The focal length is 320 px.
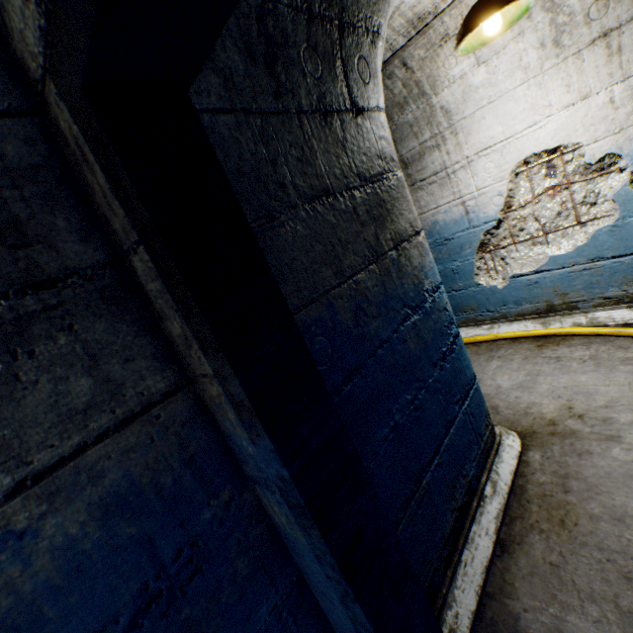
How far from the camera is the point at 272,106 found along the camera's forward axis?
1.13 m

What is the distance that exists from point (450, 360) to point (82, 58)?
185 cm

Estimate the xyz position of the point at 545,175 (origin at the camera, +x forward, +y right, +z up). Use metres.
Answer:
(2.80, 2.02, 1.25)

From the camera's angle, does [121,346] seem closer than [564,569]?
Yes

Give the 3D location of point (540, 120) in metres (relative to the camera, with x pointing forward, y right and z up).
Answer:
(2.66, 1.89, 1.65)

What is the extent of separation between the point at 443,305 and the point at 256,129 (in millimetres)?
1344

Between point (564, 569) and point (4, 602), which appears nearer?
point (4, 602)

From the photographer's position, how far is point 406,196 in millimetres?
1739

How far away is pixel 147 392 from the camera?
75 centimetres

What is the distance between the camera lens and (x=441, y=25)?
8.22ft

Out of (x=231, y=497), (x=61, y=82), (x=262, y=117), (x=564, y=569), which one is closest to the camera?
(x=61, y=82)

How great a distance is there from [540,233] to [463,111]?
1.36m

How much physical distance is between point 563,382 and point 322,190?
8.29 ft

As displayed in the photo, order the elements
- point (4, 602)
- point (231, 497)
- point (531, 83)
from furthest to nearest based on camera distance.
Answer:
1. point (531, 83)
2. point (231, 497)
3. point (4, 602)

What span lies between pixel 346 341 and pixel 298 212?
0.52 metres

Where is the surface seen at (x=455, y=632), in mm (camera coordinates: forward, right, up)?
(1339, 588, -1337)

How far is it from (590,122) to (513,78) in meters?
0.70

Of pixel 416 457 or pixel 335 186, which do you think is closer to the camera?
pixel 335 186

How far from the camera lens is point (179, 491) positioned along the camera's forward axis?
2.51ft

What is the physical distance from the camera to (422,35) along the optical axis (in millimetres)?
2564

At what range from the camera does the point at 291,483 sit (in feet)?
2.05

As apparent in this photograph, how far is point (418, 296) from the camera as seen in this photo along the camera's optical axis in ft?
5.47

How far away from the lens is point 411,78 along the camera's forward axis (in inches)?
115
